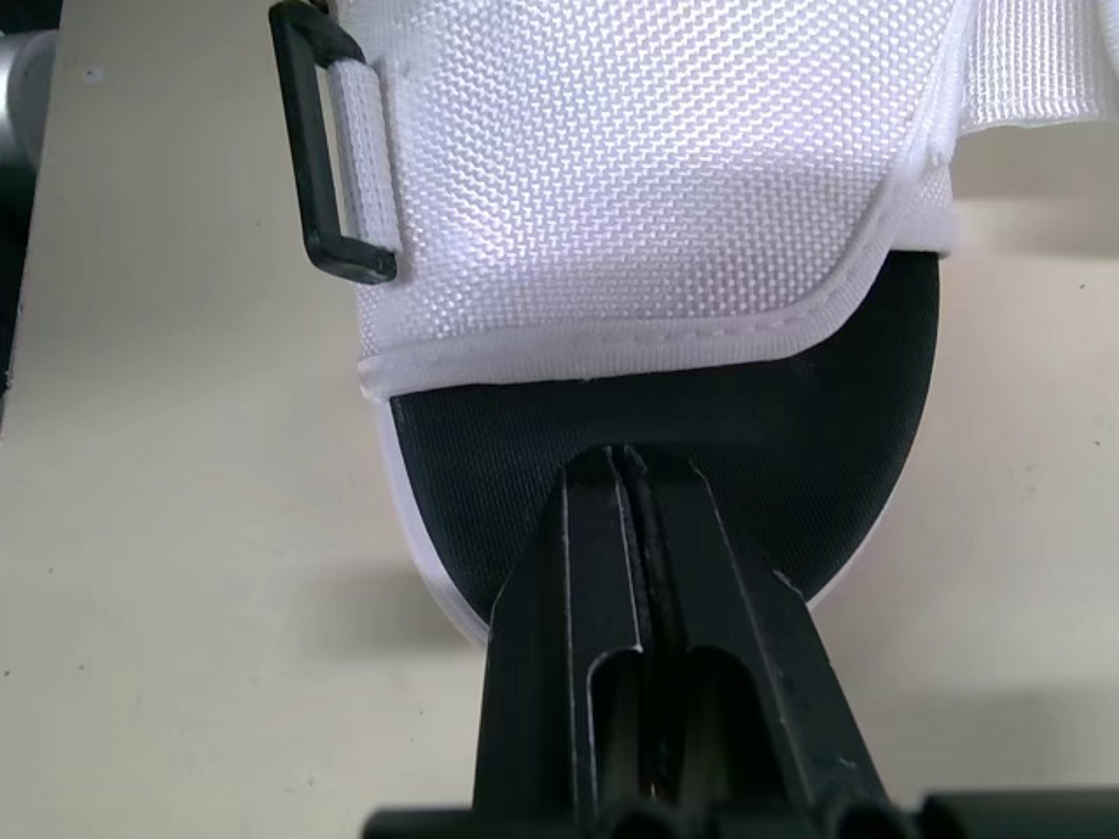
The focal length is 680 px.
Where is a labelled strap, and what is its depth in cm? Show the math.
Location: (355, 86)
Edge pixels: (350, 59), (375, 243)
Span in the image = sqrt((375 - 350)^2 + (243 - 59)^2) = 186 px
True span: about 2.5 cm
Depth = focal length * true span / span in the image = 680 * 2.5 / 186 = 9.1 cm
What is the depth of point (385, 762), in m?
0.104
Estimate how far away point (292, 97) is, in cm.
8.5
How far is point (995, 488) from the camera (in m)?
0.113
